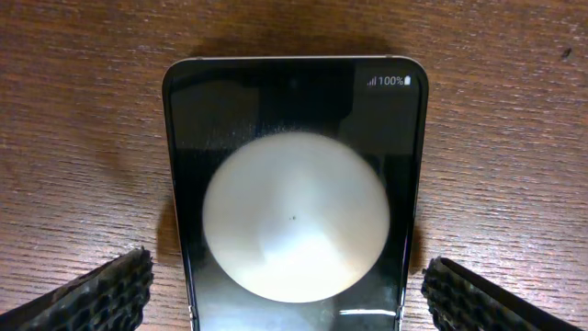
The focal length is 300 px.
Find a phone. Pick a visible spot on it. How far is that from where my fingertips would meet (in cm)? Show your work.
Where the fingertips would meet: at (291, 271), depth ≈ 9.5 cm
Phone: at (345, 97), depth ≈ 8.1 cm
Ahead = object depth - fingertip depth = 8.1 - 9.5 = -1.4 cm
Right of the fingertips ≈ 1.5 cm
Down from the fingertips ≈ -5.2 cm
Distance = sqrt(ahead^2 + right^2 + down^2) = sqrt((-1.4)^2 + 1.5^2 + (-5.2)^2) = 5.6 cm
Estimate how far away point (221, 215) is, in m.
0.087
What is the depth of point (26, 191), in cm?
9.6
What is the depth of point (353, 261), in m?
0.090
